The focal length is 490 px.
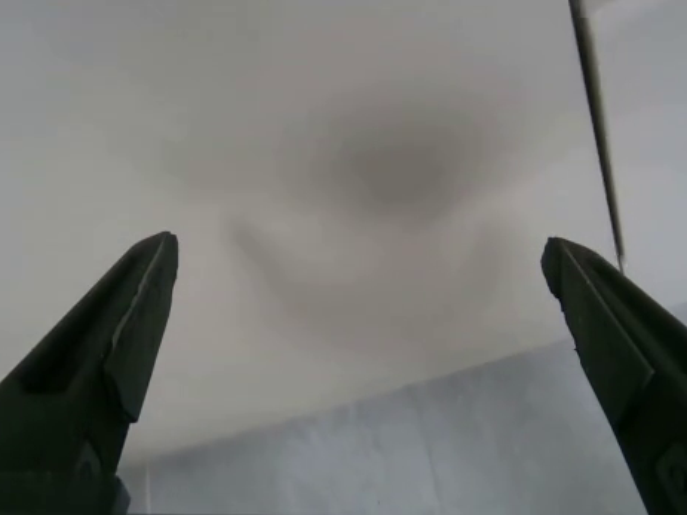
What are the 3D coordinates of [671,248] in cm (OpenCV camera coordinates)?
(20.5, -0.6, 30.8)

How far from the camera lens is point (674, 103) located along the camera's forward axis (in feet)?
0.581

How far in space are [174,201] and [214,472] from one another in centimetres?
75.0

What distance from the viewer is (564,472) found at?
54.9 centimetres

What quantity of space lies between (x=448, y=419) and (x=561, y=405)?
0.138 metres

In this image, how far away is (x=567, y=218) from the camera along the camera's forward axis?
24.5 centimetres

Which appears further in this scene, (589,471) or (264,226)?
(589,471)

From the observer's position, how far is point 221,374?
373mm

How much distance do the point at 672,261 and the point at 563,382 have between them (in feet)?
0.945

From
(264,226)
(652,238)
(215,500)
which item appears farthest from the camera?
(215,500)

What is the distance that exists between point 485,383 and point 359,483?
0.730 ft

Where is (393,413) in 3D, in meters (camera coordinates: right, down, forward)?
(0.070, 0.215, 0.673)

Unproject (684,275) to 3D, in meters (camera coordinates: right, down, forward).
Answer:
(0.253, 0.013, 0.365)

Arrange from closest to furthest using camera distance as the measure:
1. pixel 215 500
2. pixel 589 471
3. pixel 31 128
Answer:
1. pixel 31 128
2. pixel 589 471
3. pixel 215 500

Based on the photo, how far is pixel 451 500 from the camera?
0.600 metres

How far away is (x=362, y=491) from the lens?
66.0 centimetres

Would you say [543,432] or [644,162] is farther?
[543,432]

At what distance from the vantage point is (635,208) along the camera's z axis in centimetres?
24.7

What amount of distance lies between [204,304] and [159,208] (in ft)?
0.301

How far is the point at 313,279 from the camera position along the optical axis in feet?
0.806

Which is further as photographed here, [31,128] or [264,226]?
[264,226]

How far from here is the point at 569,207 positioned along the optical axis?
236mm

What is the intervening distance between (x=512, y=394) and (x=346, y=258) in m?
0.456
